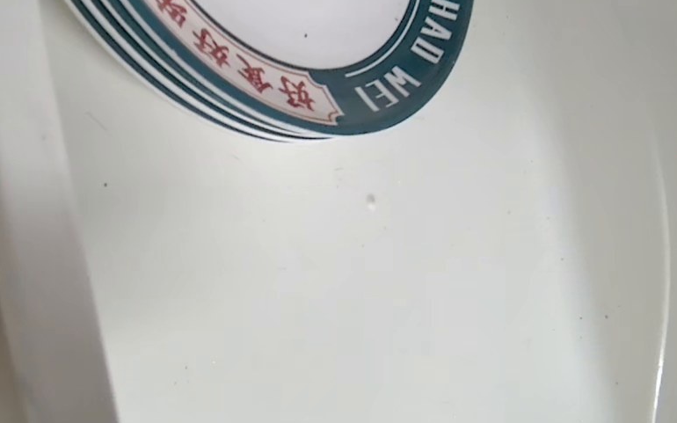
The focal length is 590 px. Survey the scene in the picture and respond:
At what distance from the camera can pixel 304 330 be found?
21.3 cm

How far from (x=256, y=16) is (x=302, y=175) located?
0.191 ft

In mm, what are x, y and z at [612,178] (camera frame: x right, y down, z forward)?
(134, -16, 338)

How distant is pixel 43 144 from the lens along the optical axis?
0.069 metres

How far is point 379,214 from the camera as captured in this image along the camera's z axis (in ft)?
0.814

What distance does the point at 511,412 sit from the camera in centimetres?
29.5

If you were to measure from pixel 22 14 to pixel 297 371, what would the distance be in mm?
160

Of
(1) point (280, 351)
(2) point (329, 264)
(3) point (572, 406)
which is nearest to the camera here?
(1) point (280, 351)

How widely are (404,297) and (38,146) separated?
0.199 metres

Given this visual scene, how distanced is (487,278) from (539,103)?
106 millimetres

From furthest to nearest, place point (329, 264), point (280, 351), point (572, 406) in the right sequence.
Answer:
point (572, 406)
point (329, 264)
point (280, 351)

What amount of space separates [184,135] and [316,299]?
2.89 inches

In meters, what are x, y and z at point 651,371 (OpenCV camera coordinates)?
(0.154, 0.077, 0.341)

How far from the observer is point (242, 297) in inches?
7.73

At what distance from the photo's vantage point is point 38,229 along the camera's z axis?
6.8 cm

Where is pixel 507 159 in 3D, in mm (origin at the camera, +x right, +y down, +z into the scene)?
(80, -24, 322)

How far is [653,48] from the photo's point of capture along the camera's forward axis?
32.3 centimetres

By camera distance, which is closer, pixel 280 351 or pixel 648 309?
pixel 280 351

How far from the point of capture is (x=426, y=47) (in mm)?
233

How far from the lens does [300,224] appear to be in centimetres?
21.8

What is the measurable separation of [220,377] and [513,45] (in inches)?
9.38
